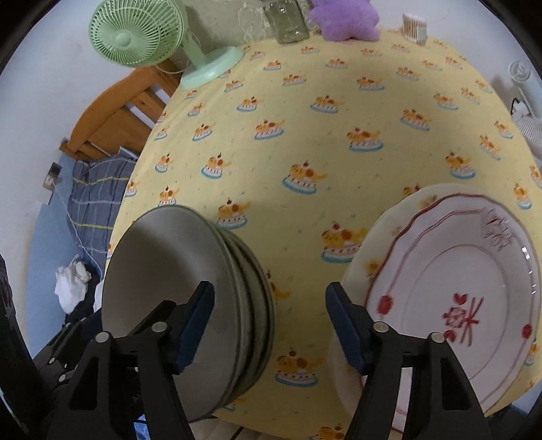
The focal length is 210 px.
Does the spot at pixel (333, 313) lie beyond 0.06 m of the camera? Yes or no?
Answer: yes
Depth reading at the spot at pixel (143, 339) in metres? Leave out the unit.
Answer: 0.064
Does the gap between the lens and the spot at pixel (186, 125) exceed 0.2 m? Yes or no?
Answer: yes
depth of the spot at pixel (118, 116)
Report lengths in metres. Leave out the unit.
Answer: 0.581
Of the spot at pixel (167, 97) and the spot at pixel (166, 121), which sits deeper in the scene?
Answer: spot at pixel (167, 97)
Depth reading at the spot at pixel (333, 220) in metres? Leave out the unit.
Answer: 0.179
